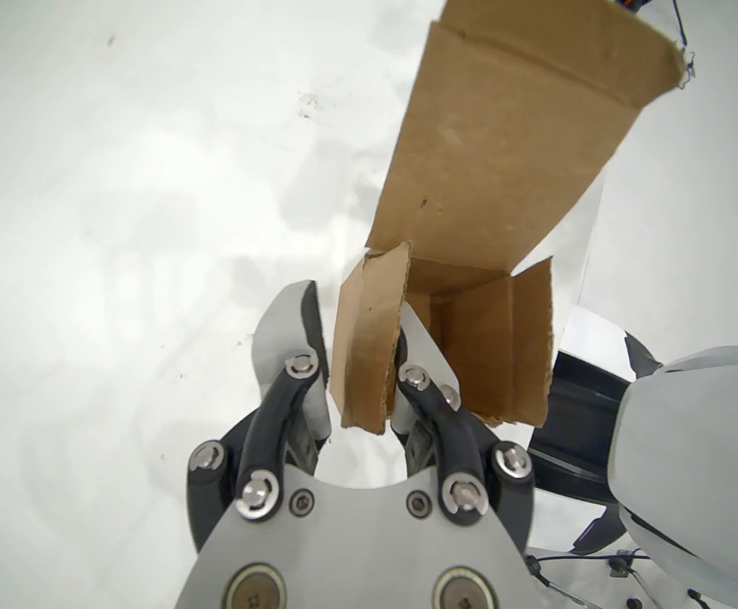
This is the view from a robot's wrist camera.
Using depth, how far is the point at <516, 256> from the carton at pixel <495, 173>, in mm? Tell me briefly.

50 millimeters

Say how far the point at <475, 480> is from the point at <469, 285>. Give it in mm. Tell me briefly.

Just about 126 millimeters.

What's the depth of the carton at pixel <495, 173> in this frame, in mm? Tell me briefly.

Somewhere near 101 millimeters.

